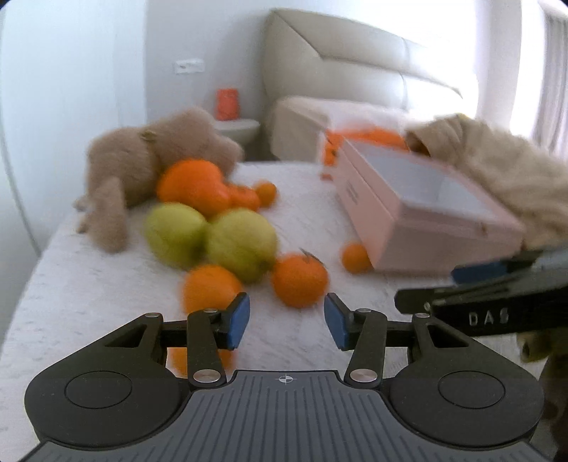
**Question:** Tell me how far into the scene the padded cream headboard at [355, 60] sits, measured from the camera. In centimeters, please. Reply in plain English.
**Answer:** The camera's distance to the padded cream headboard at [355, 60] comes out to 133.4 centimeters.

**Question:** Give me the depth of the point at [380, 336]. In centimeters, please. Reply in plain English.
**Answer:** The point at [380, 336] has a depth from the camera of 8.0 centimeters.

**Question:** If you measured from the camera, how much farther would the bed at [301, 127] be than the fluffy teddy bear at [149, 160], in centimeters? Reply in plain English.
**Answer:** Measured from the camera, the bed at [301, 127] sits behind the fluffy teddy bear at [149, 160] by 72.2 centimeters.

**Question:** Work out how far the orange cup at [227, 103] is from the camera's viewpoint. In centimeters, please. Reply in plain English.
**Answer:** The estimated depth of the orange cup at [227, 103] from the camera is 141.3 centimeters.

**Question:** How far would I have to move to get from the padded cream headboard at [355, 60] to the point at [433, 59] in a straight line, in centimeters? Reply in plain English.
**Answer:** Measured in 3D, the distance from the padded cream headboard at [355, 60] to the point at [433, 59] is 68.8 centimeters.

